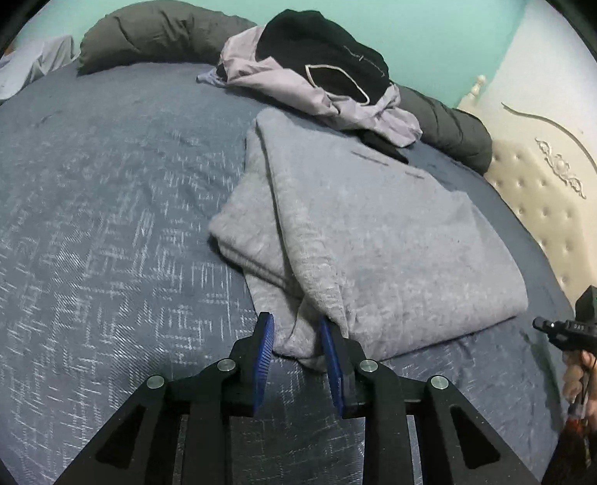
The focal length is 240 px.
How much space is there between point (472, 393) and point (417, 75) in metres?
1.26

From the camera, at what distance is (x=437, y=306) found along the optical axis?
0.14 meters

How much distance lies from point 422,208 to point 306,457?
295 mm

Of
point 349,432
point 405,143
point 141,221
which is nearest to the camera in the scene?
point 349,432

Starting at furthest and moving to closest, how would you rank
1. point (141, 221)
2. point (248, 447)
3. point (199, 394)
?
point (141, 221)
point (248, 447)
point (199, 394)

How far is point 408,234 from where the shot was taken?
0.657ft

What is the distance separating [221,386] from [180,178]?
16.3 centimetres

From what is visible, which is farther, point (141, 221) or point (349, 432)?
point (141, 221)

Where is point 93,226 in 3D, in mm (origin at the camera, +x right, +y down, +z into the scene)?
(-133, -12, 111)

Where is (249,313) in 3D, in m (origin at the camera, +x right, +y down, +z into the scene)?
(-0.028, 0.040, 0.129)

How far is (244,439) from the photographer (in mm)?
83

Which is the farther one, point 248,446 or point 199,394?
point 248,446

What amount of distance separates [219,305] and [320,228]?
8.3 cm

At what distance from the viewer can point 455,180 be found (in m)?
0.61

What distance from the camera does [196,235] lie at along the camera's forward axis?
14.5cm

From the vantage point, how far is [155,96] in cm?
27.8

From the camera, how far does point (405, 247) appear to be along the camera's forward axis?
0.18 m

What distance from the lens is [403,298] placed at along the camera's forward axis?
0.14m

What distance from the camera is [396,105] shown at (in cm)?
57.2

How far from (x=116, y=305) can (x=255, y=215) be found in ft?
0.32

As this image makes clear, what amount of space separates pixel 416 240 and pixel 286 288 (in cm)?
13.4

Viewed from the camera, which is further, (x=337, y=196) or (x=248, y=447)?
(x=337, y=196)

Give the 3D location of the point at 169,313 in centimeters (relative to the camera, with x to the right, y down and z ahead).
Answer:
(-6.7, 3.7, 10.7)
